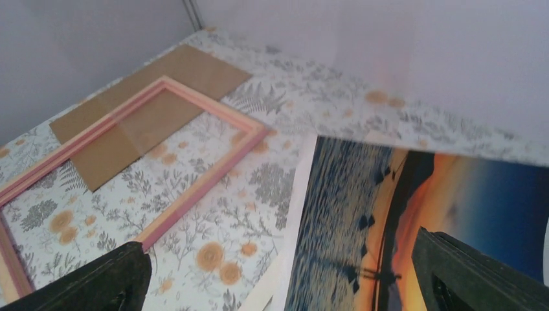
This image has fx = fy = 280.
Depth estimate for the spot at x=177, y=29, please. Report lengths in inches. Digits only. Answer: 33.9
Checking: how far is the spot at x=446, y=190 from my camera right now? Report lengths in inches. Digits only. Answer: 11.7
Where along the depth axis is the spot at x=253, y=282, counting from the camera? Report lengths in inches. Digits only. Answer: 13.9
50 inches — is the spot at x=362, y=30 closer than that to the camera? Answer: yes
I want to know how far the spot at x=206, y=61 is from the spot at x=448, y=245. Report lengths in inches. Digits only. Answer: 29.2
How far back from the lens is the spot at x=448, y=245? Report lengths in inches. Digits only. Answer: 3.1
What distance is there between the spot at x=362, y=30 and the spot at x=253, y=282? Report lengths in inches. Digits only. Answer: 17.8
